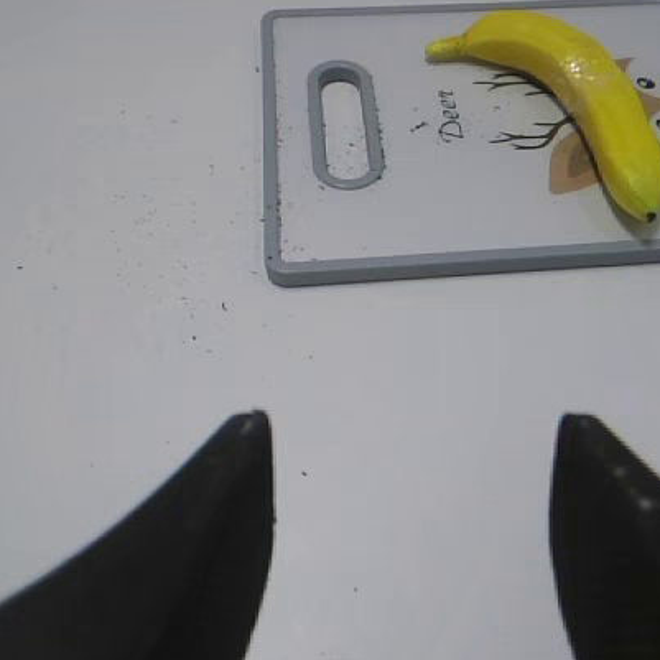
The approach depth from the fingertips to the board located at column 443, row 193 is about 32.9 cm.
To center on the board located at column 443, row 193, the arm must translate right.
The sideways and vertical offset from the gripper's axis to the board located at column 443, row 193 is 2.1 cm right and 4.9 cm down.
